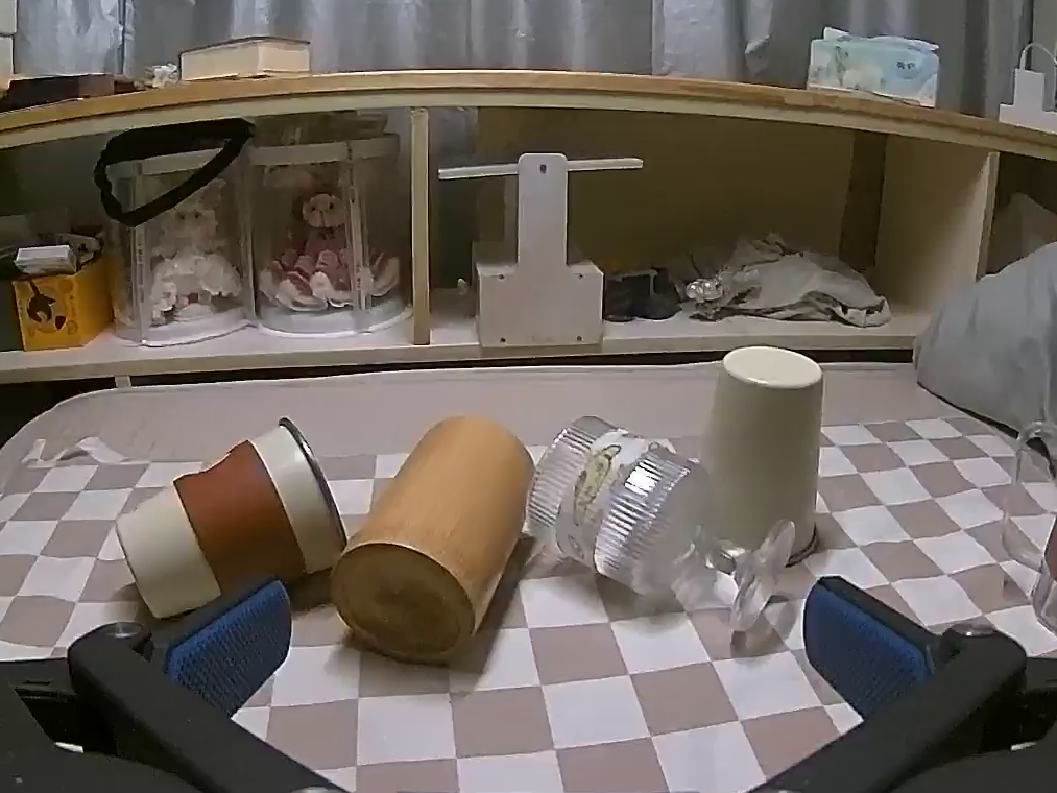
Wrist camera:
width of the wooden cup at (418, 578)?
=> 65 mm
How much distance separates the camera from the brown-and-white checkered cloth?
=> 324 mm
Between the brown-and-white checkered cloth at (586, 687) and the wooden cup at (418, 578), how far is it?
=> 87 mm
